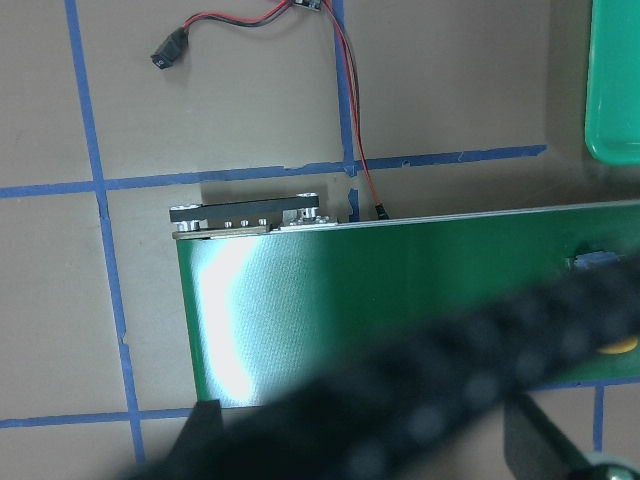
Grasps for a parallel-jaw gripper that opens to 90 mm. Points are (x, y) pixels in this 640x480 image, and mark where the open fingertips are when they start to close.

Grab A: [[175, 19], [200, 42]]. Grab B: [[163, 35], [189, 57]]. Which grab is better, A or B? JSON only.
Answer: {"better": "B", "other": "slips"}

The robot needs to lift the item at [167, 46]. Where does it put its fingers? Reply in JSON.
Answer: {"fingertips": [[154, 37], [191, 62]]}

